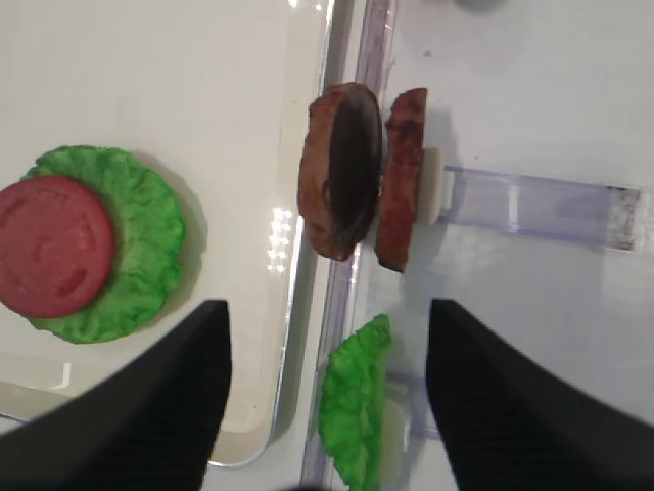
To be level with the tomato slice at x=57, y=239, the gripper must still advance 17 centimetres.
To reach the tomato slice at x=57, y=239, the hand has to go left.
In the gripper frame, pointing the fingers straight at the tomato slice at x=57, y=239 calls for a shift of 16 centimetres left and 5 centimetres down.
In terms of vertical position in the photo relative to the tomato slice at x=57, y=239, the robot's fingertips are further down.
